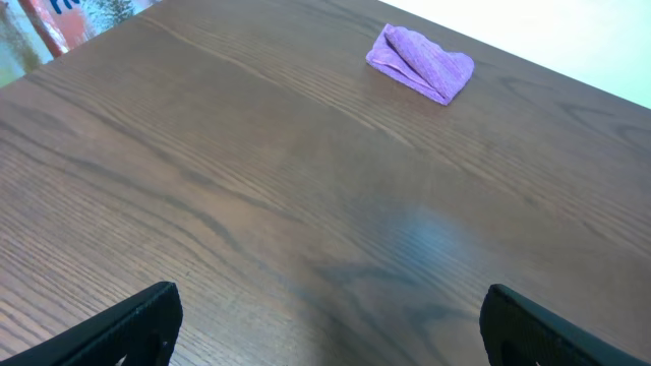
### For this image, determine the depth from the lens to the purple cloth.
51.7 centimetres

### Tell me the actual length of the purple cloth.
15.8 centimetres

